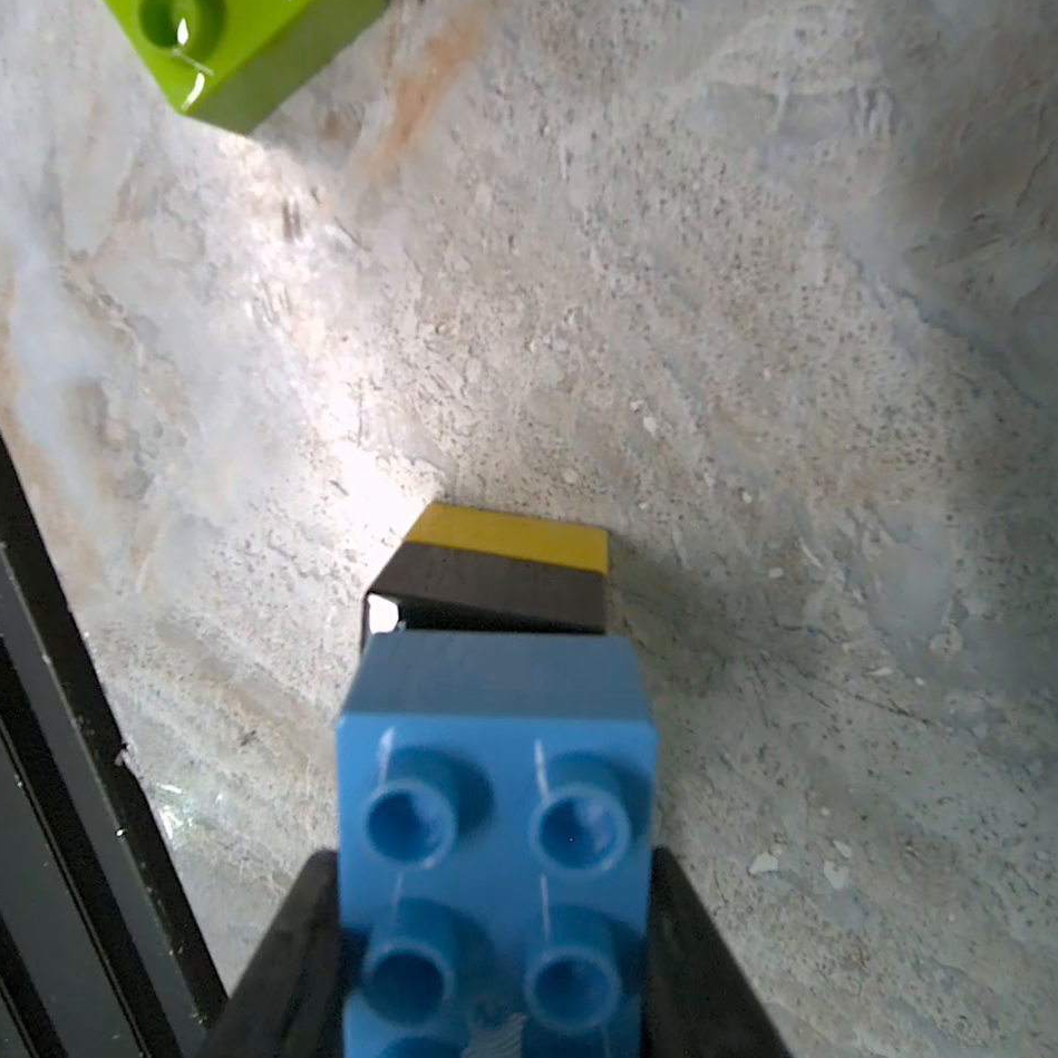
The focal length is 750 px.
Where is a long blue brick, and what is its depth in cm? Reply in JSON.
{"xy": [500, 744], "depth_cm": 7.6}
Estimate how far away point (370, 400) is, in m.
0.128
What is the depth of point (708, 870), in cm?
14.2
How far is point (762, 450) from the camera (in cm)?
12.1
